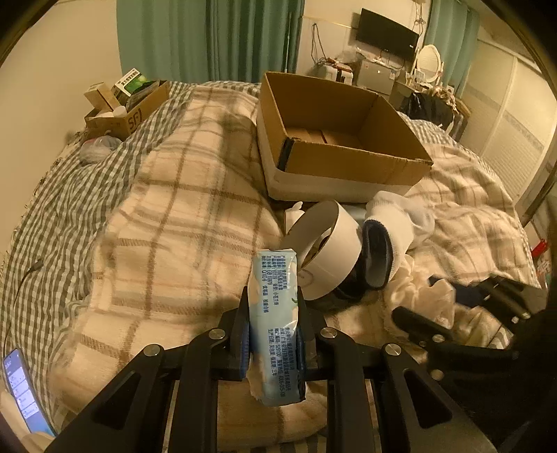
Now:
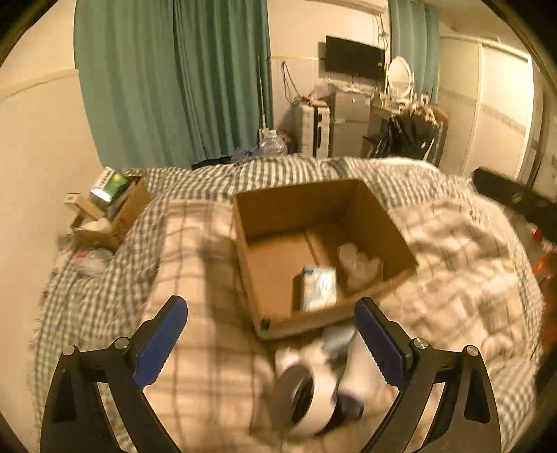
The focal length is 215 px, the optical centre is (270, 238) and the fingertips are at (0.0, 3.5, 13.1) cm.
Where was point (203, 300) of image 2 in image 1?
[217, 150]
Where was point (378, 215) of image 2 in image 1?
[395, 120]
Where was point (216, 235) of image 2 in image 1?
[237, 114]
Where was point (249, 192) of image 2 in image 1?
[279, 75]
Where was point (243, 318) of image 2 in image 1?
[253, 178]
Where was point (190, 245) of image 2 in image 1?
[210, 117]
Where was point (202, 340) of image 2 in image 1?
[208, 180]
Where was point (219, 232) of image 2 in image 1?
[241, 113]
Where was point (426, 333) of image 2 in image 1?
[440, 234]
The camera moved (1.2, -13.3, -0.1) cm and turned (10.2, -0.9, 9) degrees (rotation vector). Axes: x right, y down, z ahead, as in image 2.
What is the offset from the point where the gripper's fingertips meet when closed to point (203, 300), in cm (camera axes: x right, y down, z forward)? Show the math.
Match in image 1: (217, 150)
Lens distortion: too large to triangulate
Depth by eye: about 25.9 cm
Right of the camera: about -8.7 cm
Down from the camera: about 7.9 cm
From the fingertips = (right, down, depth) - fingertips = (-8.7, 7.9, 25.9) - (0.0, 3.5, 13.1) = (-8.7, 4.4, 12.8) cm
If I closed now, would that point be between the fingertips? no
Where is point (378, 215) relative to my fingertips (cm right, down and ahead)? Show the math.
Match in image 1: (395, 120)
Lens distortion: too large to triangulate
Depth by eye: about 30.6 cm
Right of the camera: about 17.0 cm
Down from the camera: about -3.7 cm
From the fingertips = (right, down, depth) - fingertips = (17.0, -3.7, 30.6) - (0.0, 3.5, 13.1) = (17.0, -7.2, 17.5) cm
If I closed now, would that point be between the fingertips? no
